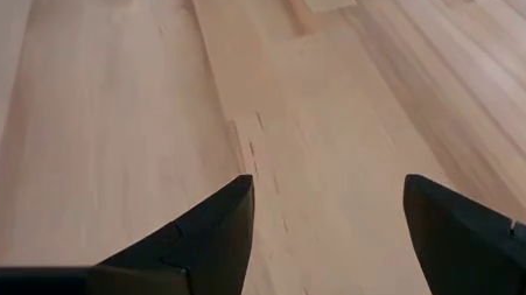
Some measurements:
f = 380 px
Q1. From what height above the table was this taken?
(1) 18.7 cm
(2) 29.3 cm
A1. (1) 18.7 cm

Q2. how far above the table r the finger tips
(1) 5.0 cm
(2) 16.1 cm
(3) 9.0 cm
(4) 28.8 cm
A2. (3) 9.0 cm

